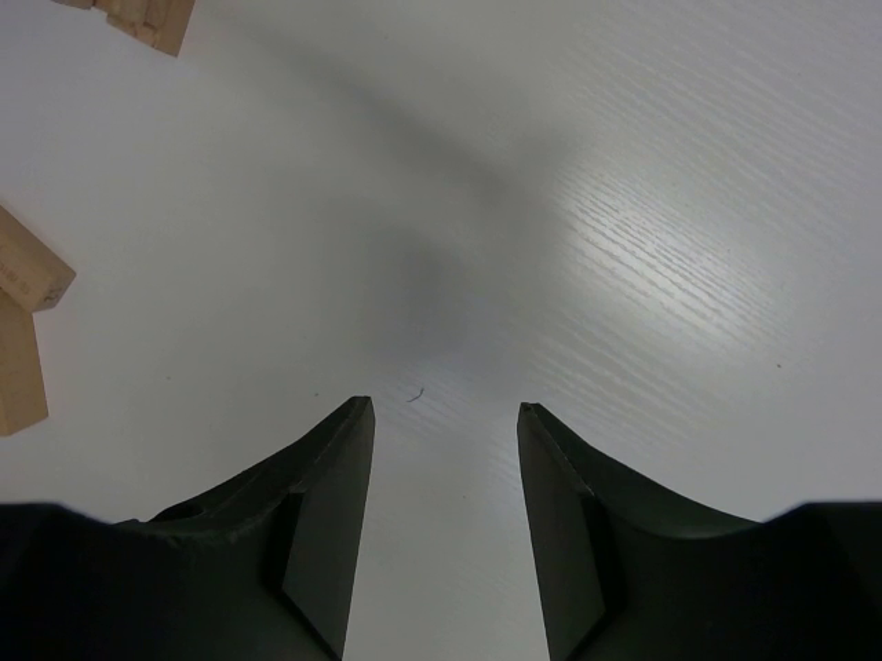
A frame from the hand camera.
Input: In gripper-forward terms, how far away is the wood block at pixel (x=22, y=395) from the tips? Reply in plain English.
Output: 8.0 cm along the approach axis.
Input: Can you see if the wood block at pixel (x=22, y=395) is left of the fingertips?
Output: yes
